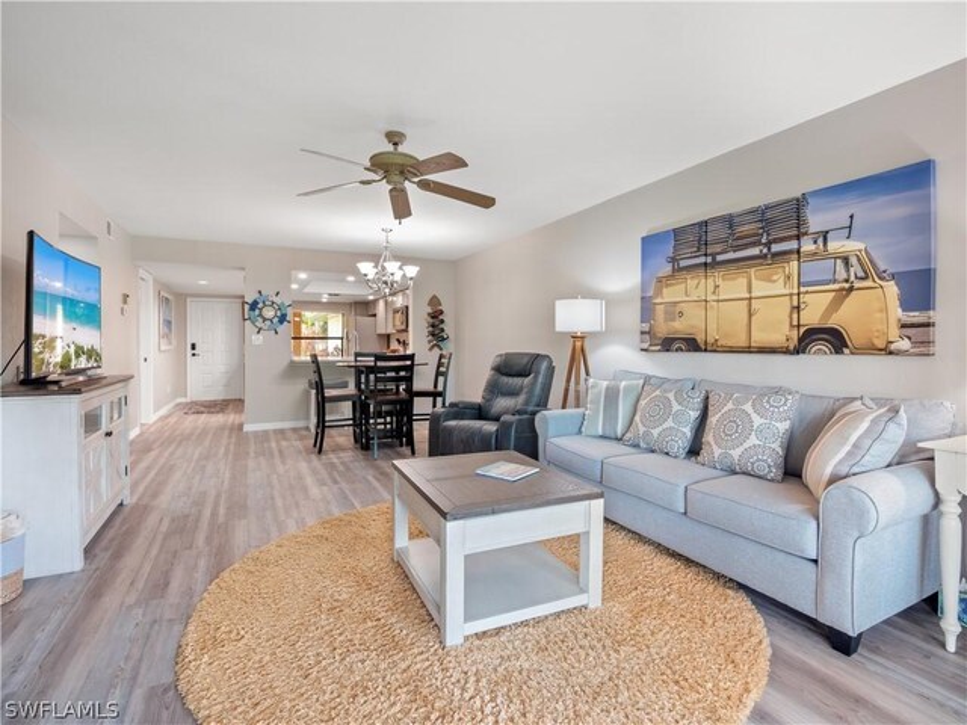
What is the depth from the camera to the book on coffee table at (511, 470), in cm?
228.3
